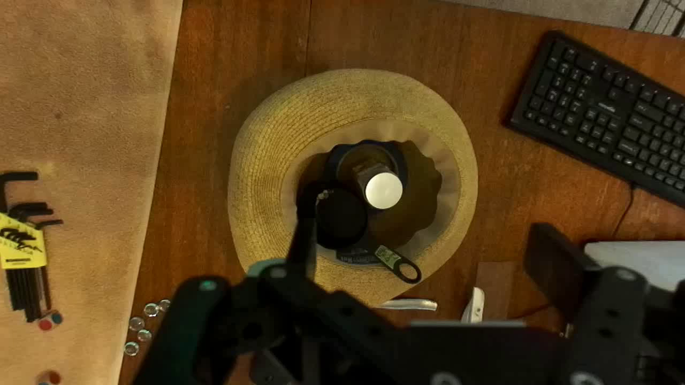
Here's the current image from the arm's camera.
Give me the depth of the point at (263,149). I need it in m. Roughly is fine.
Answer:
0.41
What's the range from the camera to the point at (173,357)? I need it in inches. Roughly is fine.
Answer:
3
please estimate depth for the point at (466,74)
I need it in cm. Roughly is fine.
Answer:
53
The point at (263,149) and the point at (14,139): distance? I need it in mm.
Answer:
321
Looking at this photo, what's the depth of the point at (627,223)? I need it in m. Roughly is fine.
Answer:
0.60
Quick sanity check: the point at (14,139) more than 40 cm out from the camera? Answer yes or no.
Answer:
yes
